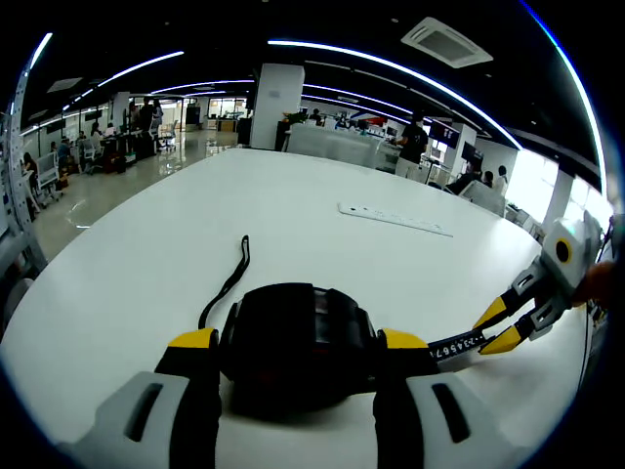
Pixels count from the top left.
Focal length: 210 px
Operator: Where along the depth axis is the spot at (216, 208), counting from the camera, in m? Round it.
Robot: 0.33 metres
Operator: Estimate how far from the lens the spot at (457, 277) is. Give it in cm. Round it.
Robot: 27 centimetres
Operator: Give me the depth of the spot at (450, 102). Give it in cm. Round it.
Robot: 353 centimetres
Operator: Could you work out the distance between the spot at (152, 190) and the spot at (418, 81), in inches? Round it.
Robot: 218 inches
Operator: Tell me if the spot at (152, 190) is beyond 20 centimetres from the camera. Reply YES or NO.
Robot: YES
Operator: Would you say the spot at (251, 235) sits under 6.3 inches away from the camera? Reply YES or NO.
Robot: NO
